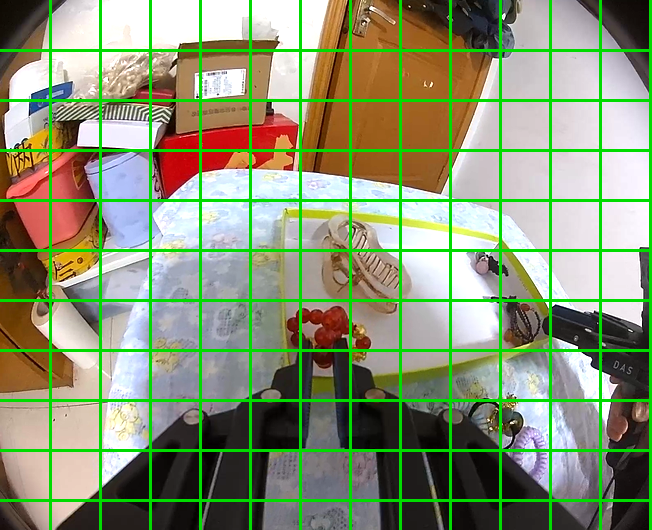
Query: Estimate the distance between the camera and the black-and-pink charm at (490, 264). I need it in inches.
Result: 10
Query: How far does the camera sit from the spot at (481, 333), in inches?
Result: 8
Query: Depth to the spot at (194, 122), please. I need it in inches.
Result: 20
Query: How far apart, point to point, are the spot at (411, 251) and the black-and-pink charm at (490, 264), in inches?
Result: 4
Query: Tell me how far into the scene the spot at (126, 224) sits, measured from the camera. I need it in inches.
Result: 19
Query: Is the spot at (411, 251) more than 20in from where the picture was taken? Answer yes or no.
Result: no
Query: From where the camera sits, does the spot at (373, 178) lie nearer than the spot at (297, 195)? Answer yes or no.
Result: no
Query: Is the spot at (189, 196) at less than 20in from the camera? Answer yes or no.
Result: yes
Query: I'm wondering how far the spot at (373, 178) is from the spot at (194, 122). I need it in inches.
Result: 32
